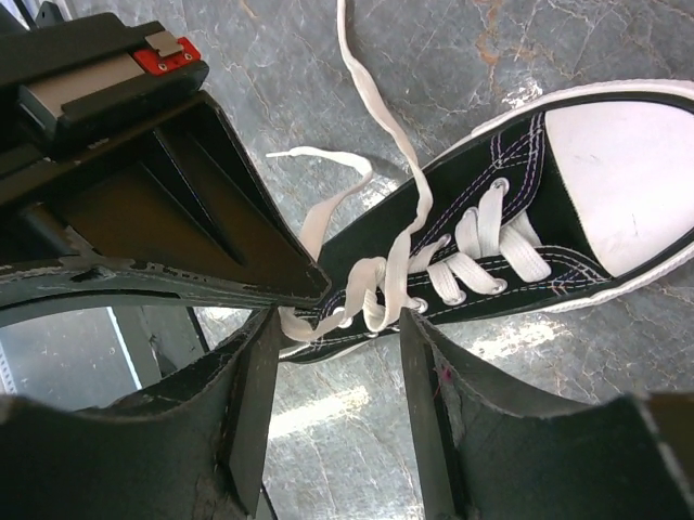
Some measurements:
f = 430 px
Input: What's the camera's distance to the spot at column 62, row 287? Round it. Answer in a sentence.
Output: The camera sees the spot at column 62, row 287 at a depth of 11 cm.
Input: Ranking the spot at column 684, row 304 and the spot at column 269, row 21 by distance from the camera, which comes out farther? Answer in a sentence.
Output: Between the spot at column 684, row 304 and the spot at column 269, row 21, the one lying at greater depth is the spot at column 269, row 21.
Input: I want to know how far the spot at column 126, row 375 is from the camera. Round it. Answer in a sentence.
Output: Seen from the camera, the spot at column 126, row 375 lies at a depth of 44 cm.
